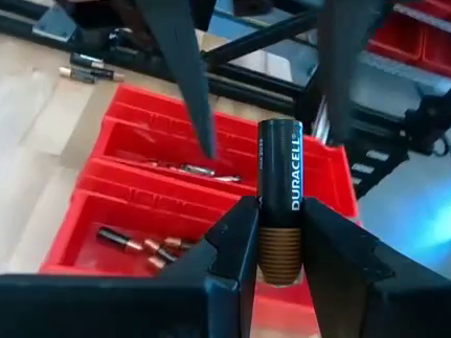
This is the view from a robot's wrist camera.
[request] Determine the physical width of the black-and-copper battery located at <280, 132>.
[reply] 0.5 in
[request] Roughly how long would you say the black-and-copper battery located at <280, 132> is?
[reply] 1.9 in
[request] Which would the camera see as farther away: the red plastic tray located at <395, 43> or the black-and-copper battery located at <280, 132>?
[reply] The red plastic tray
